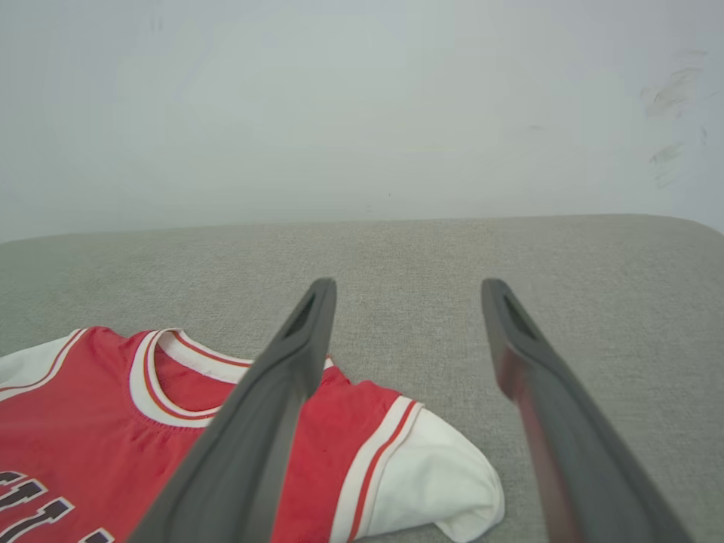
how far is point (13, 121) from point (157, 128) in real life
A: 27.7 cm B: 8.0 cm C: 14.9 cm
A
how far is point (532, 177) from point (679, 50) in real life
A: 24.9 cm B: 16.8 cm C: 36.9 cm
A
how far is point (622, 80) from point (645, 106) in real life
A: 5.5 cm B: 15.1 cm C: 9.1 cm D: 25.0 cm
A
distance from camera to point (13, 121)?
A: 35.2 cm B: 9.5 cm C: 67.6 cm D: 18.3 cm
C
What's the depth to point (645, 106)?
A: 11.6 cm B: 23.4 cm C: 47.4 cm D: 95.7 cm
C
